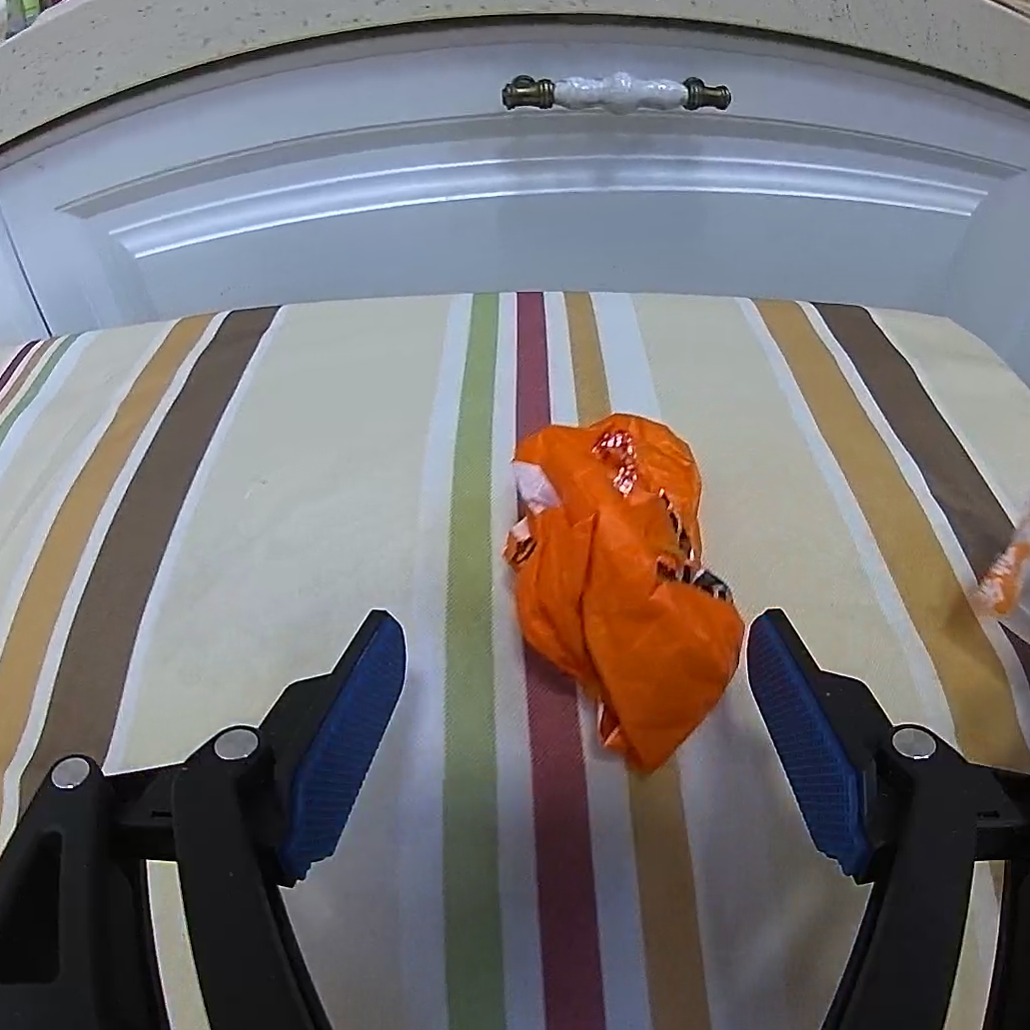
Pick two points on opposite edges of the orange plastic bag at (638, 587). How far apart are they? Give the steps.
Physical span: about 4.1 cm
Opposite edges: (519, 622), (704, 568)
Apparent span = sqrt((704 - 519)^2 + (622 - 568)^2) = 193 px
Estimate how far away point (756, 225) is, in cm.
36.0
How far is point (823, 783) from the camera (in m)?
0.076
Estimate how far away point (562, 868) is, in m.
0.111
